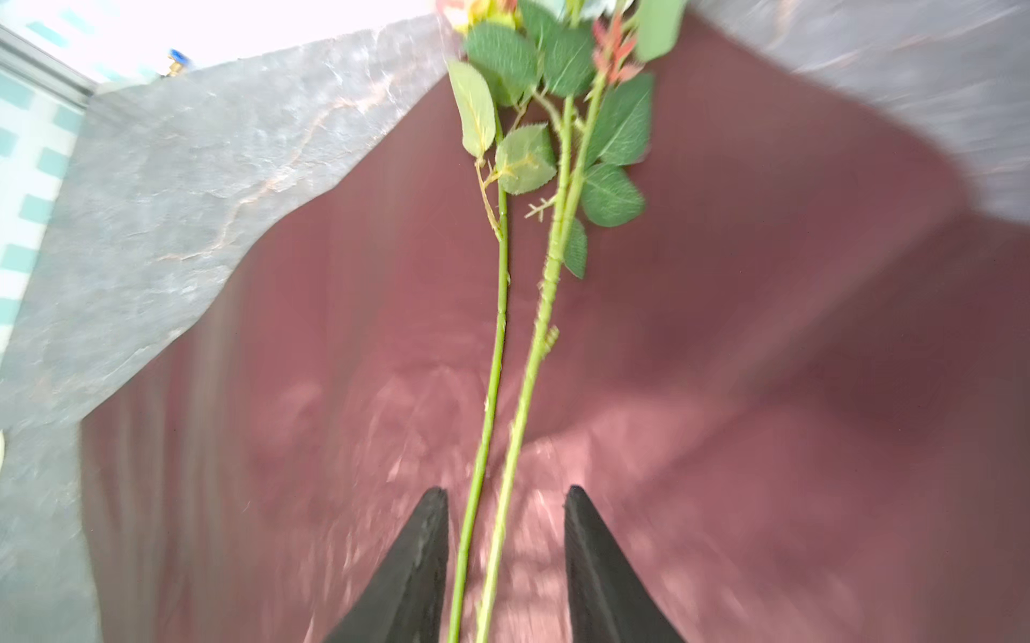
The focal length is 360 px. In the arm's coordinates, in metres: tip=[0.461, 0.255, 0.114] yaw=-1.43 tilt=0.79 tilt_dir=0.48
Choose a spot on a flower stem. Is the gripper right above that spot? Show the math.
Flower stem: at (499, 224)
Going straight down, the gripper lands at: (563, 463)
Gap right in the picture ≈ -0.031 m
Gap up in the picture ≈ 0.129 m
Picture right, in the arm's axes = (cos(yaw), sin(yaw)) = (cos(-1.43), sin(-1.43)) = (0.140, -0.990)
Picture up, in the arm's axes = (-sin(yaw), cos(yaw)) = (0.990, 0.140)
Move = gap right × picture right + gap up × picture up = -0.031 × (0.140, -0.990) + 0.129 × (0.990, 0.140) = (0.123, 0.049) m
Target = tip + move = (0.461, 0.255) + (0.123, 0.049) = (0.584, 0.304) m
Distance to move = √(0.123² + 0.049²) = 0.132 m
Lined up (within 0.02 m)? 0.132 ≥ 0.02, so no
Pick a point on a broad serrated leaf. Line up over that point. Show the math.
Broad serrated leaf: at (613, 199)
Going straight down, the gripper lands at: (563, 463)
Gap right in the picture ≈ 0.036 m
Gap up in the picture ≈ 0.127 m
Picture right, in the arm's axes = (cos(yaw), sin(yaw)) = (cos(-1.43), sin(-1.43)) = (0.140, -0.990)
Picture up, in the arm's axes = (-sin(yaw), cos(yaw)) = (0.990, 0.140)
Move = gap right × picture right + gap up × picture up = 0.036 × (0.140, -0.990) + 0.127 × (0.990, 0.140) = (0.131, -0.018) m
Target = tip + move = (0.461, 0.255) + (0.131, -0.018) = (0.592, 0.237) m
Distance to move = √(0.131² + (-0.018)²) = 0.132 m
Lined up to begin with (within 0.02 m)? 0.132 ≥ 0.02, so no
